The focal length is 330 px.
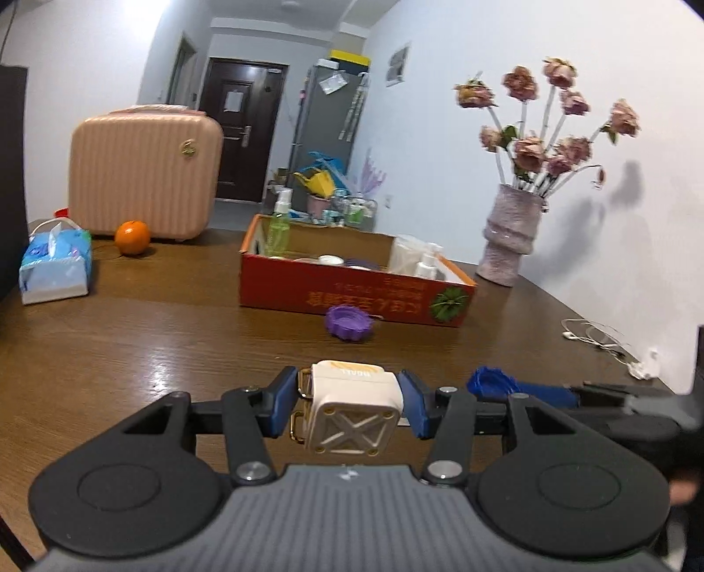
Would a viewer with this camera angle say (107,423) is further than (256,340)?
No

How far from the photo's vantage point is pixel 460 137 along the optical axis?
51.56 inches

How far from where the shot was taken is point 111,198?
1.520 feet

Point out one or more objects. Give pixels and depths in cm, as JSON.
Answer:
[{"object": "red box", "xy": [352, 291], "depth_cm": 41.7}, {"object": "counter", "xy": [154, 343], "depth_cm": 29.2}, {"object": "cream case", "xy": [353, 407], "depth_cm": 12.3}]

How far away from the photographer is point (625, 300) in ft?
1.877

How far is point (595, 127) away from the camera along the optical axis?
24.62 inches

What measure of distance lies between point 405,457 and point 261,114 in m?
4.872

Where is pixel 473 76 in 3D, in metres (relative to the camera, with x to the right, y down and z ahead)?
(0.557, -0.985, 1.176)

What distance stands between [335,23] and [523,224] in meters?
4.063

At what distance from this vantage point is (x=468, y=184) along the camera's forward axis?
1.255m

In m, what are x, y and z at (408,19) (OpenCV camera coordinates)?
(0.449, -2.112, 1.842)

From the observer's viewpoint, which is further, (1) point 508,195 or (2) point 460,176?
(2) point 460,176

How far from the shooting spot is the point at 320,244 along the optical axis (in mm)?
614

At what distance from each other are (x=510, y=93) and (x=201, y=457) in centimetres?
73.8

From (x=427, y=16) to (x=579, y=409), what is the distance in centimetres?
241.3

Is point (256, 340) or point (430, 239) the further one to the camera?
point (430, 239)

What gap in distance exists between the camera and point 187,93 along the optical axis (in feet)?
10.702

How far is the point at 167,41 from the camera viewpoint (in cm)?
198.1
